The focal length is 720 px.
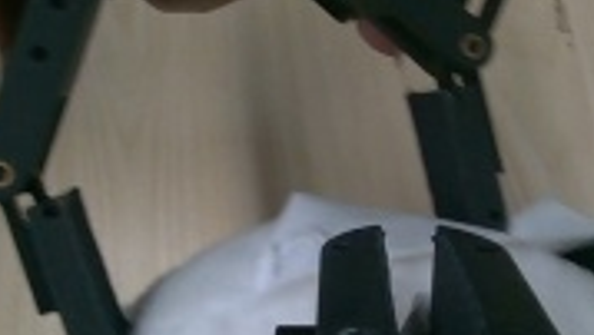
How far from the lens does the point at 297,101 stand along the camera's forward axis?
0.31 metres

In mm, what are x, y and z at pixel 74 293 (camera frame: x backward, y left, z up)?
(-142, 43, -25)

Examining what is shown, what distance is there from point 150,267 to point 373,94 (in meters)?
0.12

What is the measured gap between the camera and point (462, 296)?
87 mm

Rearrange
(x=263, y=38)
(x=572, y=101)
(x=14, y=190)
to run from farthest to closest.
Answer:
(x=263, y=38) → (x=572, y=101) → (x=14, y=190)

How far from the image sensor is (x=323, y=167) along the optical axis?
0.29 meters

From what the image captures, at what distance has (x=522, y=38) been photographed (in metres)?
0.31

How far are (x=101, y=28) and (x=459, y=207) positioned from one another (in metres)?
0.24

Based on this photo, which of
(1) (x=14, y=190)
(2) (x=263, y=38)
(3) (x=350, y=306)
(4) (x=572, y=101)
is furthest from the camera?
(2) (x=263, y=38)

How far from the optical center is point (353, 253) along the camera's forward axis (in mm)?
96

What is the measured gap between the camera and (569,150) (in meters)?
0.28

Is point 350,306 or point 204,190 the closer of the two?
point 350,306

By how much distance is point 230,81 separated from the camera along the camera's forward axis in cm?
32.3

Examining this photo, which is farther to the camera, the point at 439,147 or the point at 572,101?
the point at 572,101

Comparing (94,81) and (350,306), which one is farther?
(94,81)

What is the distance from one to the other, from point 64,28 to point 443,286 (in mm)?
88

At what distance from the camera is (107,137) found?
0.32 m

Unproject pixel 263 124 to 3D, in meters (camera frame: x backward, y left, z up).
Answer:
(-0.308, 0.014, 0.018)

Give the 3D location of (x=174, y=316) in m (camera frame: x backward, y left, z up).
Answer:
(-0.138, 0.023, -0.029)

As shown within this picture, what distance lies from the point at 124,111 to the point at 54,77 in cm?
18.4

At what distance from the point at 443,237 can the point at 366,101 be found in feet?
0.68

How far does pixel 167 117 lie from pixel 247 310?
0.659ft

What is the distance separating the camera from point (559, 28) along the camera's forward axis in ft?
1.02
